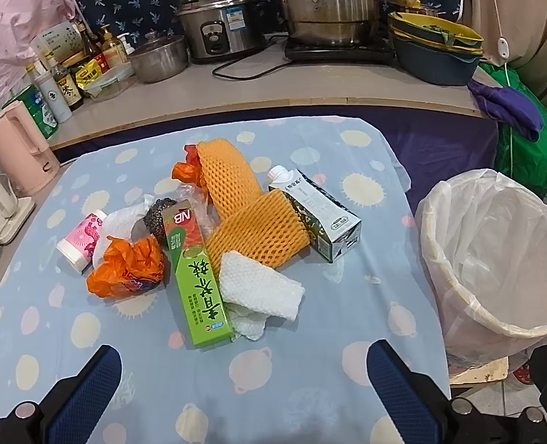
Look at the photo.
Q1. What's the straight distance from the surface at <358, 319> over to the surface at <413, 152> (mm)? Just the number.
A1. 585

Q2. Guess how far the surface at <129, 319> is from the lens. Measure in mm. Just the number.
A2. 312

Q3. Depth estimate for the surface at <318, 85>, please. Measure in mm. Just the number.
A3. 601

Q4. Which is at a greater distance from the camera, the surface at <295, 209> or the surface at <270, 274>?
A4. surface at <295, 209>

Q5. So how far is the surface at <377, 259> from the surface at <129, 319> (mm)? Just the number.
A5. 301

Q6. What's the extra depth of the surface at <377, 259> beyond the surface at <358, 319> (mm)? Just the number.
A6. 48

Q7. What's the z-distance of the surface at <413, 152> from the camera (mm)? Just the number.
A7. 720

